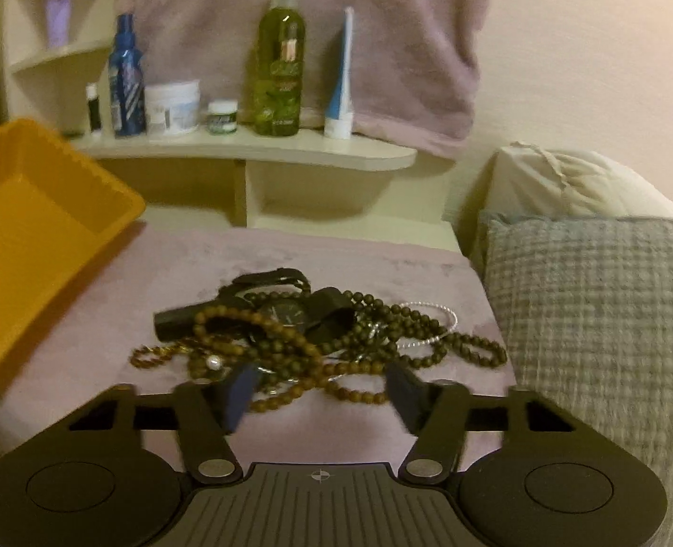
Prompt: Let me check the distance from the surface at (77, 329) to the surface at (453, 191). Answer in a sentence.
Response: The segment joining the surface at (77, 329) and the surface at (453, 191) has a length of 45 cm.

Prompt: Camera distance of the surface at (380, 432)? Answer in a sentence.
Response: In camera coordinates, the surface at (380, 432) has a depth of 20 cm.

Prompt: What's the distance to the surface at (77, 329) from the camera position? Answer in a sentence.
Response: The surface at (77, 329) is at a depth of 23 cm.

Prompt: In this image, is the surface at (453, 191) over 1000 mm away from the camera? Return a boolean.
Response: False

